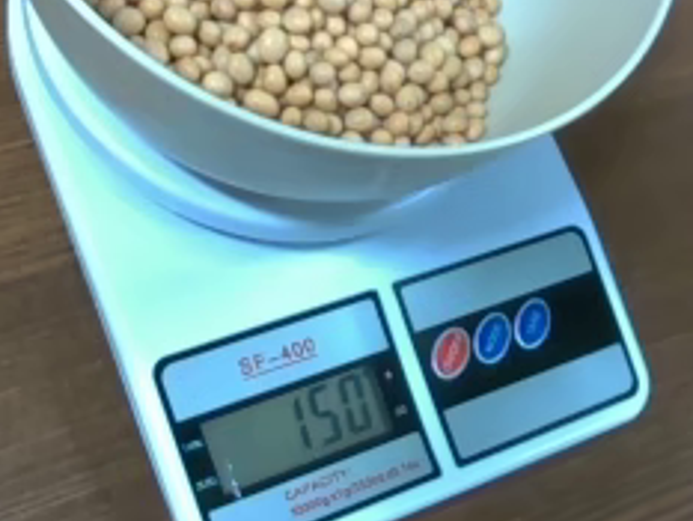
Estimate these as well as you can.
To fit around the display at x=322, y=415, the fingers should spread 0.020 metres.
